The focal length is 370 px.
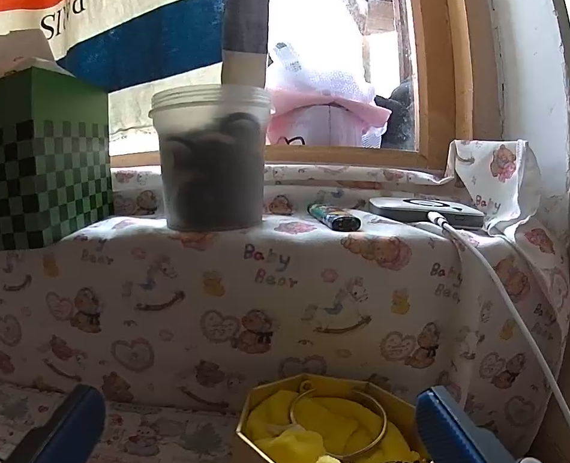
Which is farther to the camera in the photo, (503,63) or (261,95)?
(503,63)

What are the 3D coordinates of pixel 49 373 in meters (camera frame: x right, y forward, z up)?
(-0.214, 0.266, -0.124)

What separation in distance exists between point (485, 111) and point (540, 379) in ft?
0.900

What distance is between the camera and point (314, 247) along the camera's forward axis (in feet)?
0.802

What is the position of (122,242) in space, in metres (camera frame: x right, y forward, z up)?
(-0.116, 0.247, -0.006)

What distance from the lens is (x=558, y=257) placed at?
24.1 centimetres

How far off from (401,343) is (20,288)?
0.312 metres

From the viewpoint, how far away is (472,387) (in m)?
0.267

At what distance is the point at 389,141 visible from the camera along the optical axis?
0.464 m

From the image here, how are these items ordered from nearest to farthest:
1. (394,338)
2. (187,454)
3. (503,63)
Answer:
(187,454) → (394,338) → (503,63)

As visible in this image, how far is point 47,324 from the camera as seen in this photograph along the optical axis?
0.256m

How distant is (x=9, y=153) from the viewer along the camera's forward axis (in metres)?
0.206

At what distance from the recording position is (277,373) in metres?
0.267

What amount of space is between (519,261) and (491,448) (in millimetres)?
224

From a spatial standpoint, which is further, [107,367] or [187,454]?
[107,367]

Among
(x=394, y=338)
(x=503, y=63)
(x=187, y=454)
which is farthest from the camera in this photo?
(x=503, y=63)

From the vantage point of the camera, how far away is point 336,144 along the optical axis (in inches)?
17.23

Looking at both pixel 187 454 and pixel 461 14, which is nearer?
pixel 187 454

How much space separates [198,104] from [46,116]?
4.51 inches

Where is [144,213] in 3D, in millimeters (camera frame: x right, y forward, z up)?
(-140, 352, 21)

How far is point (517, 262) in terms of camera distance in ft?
0.797

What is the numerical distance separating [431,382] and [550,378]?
130mm

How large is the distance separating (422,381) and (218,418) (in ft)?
0.549
